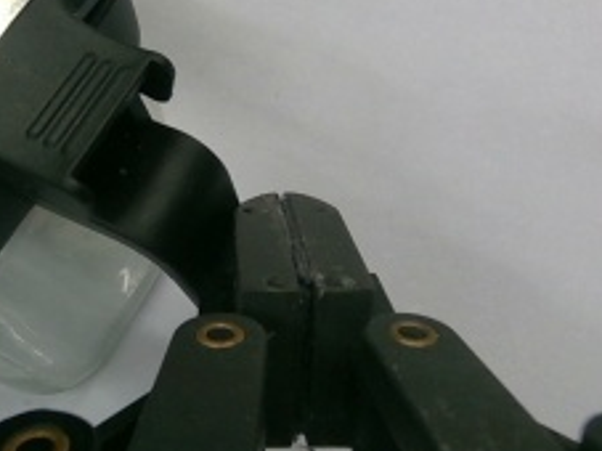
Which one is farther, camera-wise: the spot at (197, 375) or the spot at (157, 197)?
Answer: the spot at (157, 197)
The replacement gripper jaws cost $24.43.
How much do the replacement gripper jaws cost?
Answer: The replacement gripper jaws cost $24.43.
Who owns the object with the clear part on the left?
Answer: Can't tell from the photo.
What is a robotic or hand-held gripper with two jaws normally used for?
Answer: It is normally used for grasping and holding objects.
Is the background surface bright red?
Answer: No, the background surface is a pale whitish grey.
